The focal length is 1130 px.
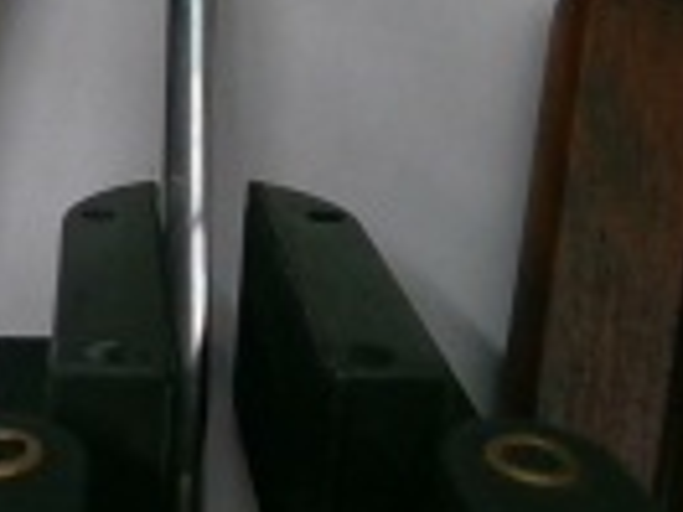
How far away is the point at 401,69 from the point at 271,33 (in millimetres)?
14

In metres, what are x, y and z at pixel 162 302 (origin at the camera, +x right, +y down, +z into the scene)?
(-0.013, 0.003, 0.081)

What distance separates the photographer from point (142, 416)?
73mm

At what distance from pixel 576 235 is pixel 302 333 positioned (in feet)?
0.144

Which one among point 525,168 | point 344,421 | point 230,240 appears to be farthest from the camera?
point 525,168

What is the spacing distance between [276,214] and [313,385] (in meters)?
0.020

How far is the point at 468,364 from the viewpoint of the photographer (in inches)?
4.66

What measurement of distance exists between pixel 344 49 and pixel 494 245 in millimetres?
26

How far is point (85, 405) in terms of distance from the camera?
2.87 inches

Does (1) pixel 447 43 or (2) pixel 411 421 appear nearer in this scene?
(2) pixel 411 421

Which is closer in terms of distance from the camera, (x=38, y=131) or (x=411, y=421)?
(x=411, y=421)

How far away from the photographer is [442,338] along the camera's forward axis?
0.387ft

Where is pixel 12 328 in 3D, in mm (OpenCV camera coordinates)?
(-32, 7, 108)

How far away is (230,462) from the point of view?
94 mm

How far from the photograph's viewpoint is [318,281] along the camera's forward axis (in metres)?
0.083

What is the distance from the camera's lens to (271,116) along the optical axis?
11.6 cm

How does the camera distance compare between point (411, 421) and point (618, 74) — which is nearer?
point (411, 421)

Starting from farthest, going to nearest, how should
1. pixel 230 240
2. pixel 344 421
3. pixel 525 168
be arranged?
1. pixel 525 168
2. pixel 230 240
3. pixel 344 421

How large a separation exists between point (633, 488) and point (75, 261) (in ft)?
0.137

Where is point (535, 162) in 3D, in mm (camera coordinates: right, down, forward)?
(19, -10, 122)

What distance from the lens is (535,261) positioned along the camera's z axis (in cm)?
11.7

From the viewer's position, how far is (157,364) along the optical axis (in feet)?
0.242
